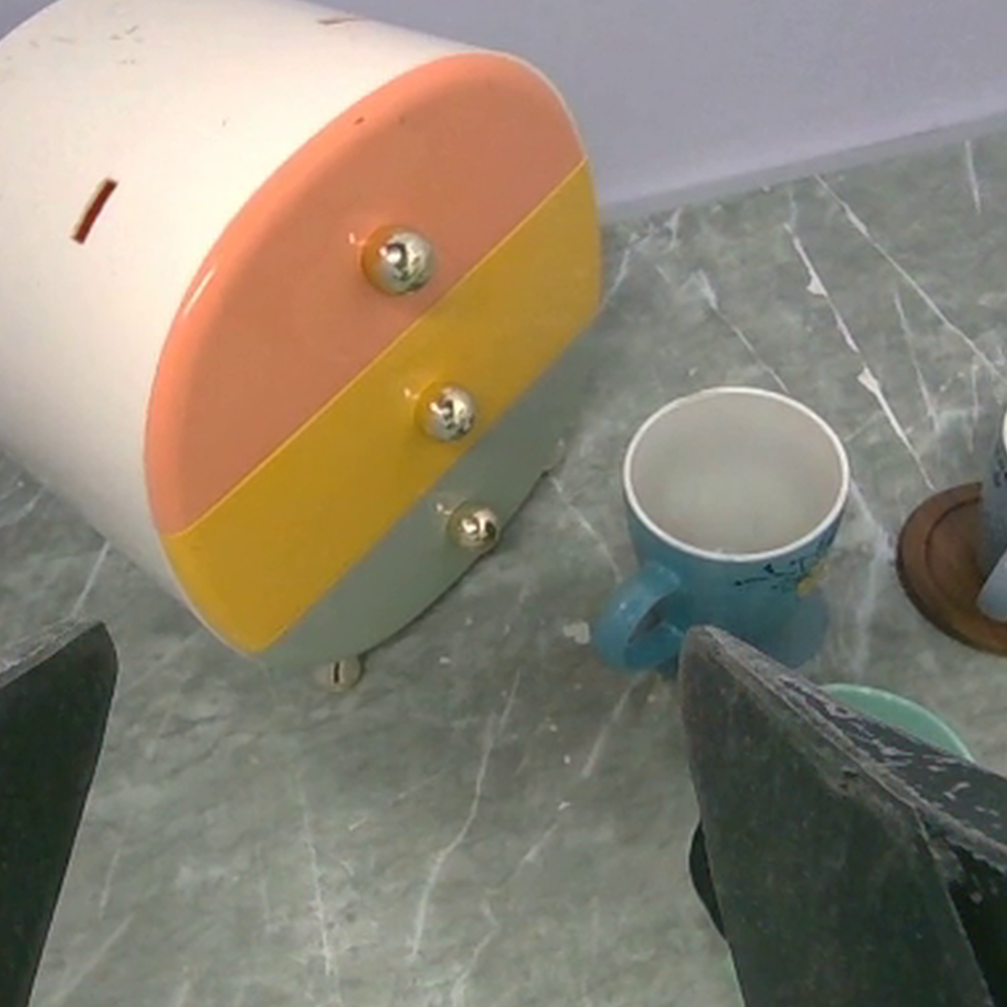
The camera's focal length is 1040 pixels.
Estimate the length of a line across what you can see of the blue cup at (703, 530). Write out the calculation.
Physical size ≈ 7.1 cm
Edges: (629, 518), (825, 552)
Size in the image = sqrt((825 - 629)^2 + (552 - 518)^2) = 199 px
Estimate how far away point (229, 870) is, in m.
0.447
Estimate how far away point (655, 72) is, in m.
0.592
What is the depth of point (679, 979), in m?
0.393
